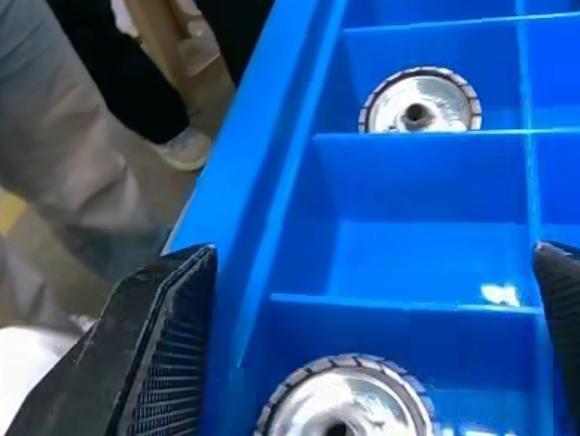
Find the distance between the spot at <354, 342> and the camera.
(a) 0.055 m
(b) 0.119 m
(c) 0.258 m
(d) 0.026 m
b
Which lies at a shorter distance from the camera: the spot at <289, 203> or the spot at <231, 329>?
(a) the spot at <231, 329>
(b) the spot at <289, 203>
a
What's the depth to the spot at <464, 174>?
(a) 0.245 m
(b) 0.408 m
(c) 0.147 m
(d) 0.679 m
c
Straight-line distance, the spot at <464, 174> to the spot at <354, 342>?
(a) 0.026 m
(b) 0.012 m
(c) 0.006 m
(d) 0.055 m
d
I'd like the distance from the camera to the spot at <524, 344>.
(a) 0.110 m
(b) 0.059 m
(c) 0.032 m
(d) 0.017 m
a
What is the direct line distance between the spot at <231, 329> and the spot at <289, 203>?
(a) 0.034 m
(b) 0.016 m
a
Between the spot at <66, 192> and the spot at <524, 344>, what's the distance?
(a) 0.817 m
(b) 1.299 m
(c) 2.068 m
a
